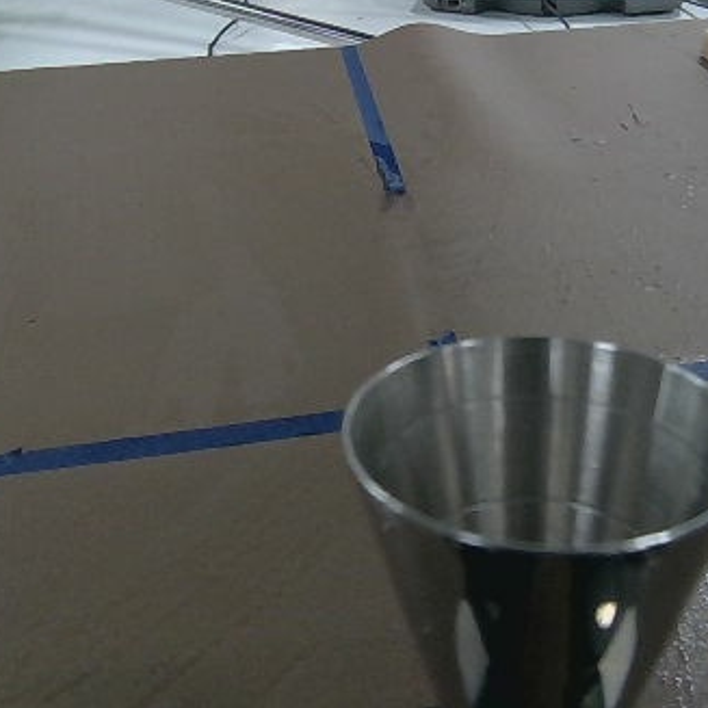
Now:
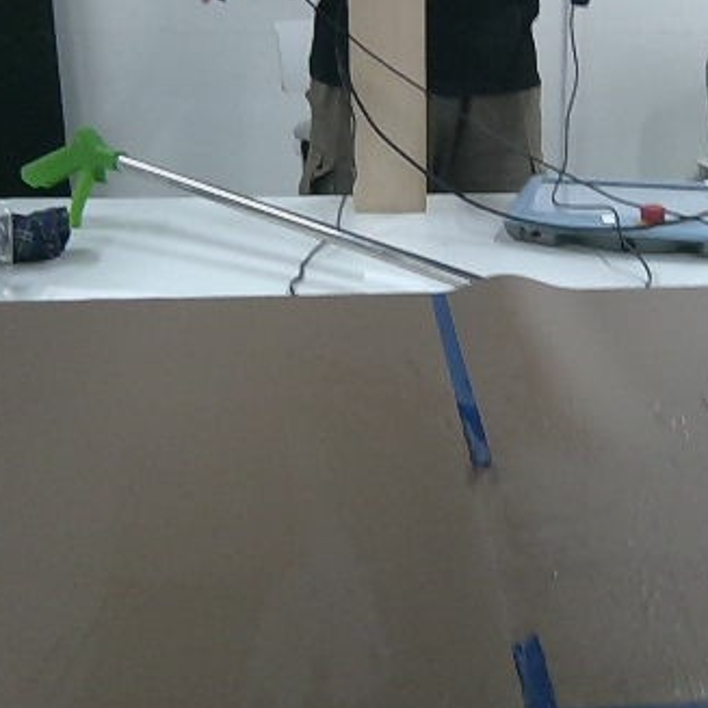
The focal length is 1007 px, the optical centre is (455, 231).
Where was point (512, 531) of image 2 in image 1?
[427, 246]
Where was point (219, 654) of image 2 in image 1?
[127, 373]
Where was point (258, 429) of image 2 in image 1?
[161, 176]
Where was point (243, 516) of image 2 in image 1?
[148, 252]
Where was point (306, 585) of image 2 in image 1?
[216, 307]
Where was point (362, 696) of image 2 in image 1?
[276, 396]
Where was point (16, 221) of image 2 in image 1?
out of view
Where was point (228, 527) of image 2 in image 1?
[132, 263]
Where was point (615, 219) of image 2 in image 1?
out of view
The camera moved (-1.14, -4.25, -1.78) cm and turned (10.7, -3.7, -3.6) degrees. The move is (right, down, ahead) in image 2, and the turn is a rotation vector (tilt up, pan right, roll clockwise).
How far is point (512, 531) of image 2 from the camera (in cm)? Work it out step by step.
Match in image 1: (427, 246)
Lens distortion: small
Without the rotation = (427, 246) rotated by (-10.7, 3.7, 3.6) degrees = (485, 437)
Disparity in y = 437 - 531 = -94 px
Pixels from centre = 437 - 231 = 206 px
Depth = (focal length × move down - pixels from centre × move ahead) / disparity = (1007 × (-4.25) - 206 × (-1.78)) / (-94) = (-4279.75 - (-366.68)) / (-94) = -3913.07 / (-94) = 41.6 cm
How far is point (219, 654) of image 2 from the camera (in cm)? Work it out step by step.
Match in image 1: (127, 373)
Lens distortion: small
Without the rotation = (127, 373) rotated by (-10.7, 3.7, 3.6) degrees = (171, 548)
Disparity in y = 548 - 654 = -106 px
Pixels from centre = 548 - 231 = 317 px
Depth = (focal length × move down - pixels from centre × move ahead) / disparity = (1007 × (-4.25) - 317 × (-1.78)) / (-106) = (-4279.75 - (-564.26)) / (-106) = -3715.49 / (-106) = 35.1 cm
